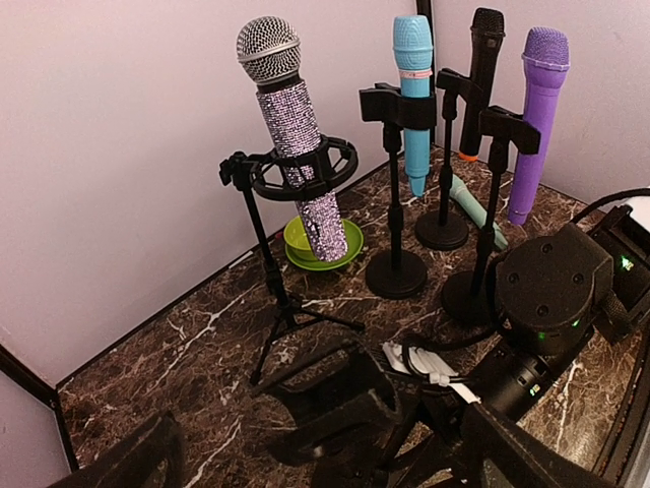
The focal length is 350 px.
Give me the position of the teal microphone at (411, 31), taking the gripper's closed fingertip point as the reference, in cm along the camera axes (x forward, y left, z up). (21.5, -9.7, 27.7)
